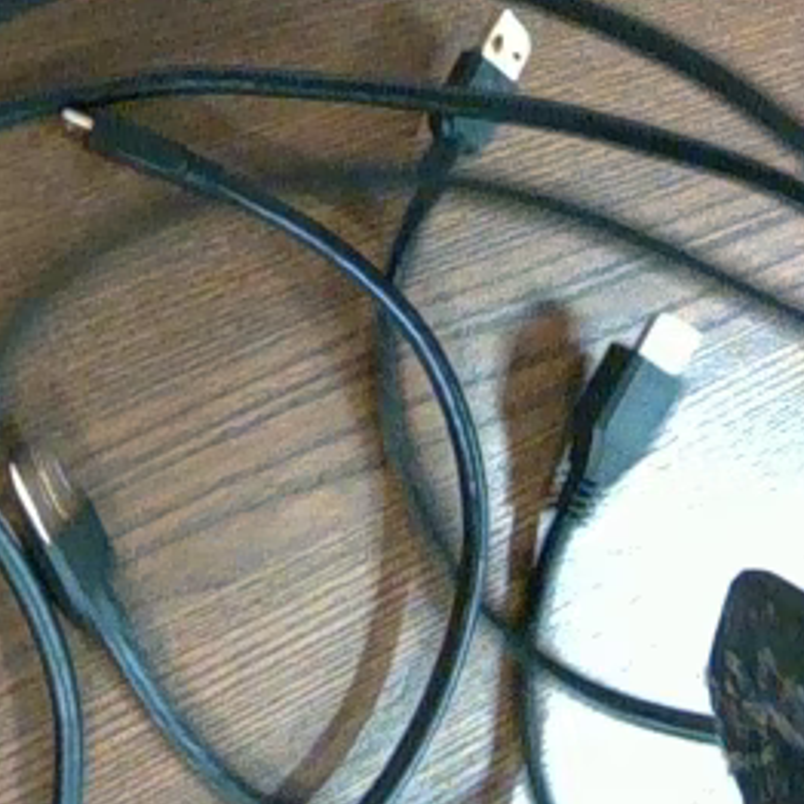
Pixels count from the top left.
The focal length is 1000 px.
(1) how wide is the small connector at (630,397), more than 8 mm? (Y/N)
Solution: Y
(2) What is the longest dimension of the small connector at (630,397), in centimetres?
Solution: Around 5.5 cm, longest side.
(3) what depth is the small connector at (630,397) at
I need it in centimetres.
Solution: Maybe 23.2 cm.
